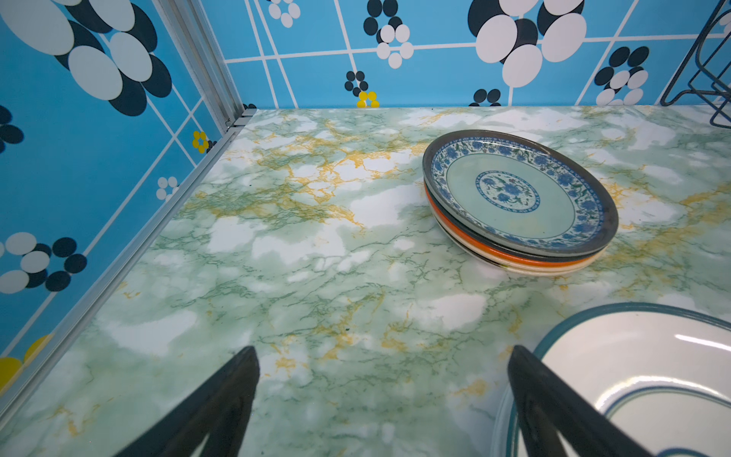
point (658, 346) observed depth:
13.2 cm
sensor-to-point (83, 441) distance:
14.6 cm
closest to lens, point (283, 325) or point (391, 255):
point (283, 325)
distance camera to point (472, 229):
17.5 cm
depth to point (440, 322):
18.1 cm
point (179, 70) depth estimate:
36.5 cm
